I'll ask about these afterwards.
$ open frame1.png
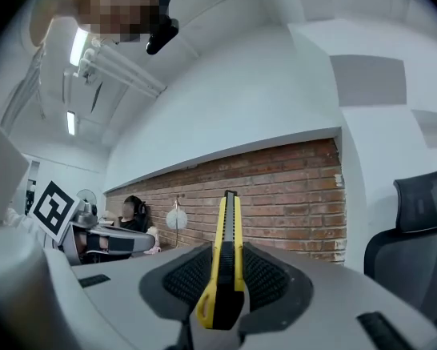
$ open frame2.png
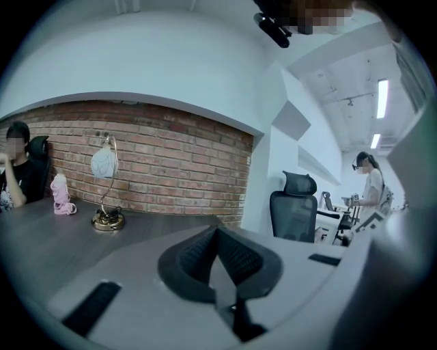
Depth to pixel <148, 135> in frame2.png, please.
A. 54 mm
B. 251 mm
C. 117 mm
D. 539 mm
D. 539 mm
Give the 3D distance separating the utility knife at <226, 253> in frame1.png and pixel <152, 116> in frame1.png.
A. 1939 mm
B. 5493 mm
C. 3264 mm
A. 1939 mm
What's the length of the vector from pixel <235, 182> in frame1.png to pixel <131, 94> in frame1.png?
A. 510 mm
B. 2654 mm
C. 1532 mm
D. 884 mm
B. 2654 mm
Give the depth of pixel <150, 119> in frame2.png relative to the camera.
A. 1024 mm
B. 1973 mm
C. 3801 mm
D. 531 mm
D. 531 mm
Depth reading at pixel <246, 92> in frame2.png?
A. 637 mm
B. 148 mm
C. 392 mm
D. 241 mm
A. 637 mm
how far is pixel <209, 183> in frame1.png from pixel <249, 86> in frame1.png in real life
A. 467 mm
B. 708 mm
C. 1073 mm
B. 708 mm
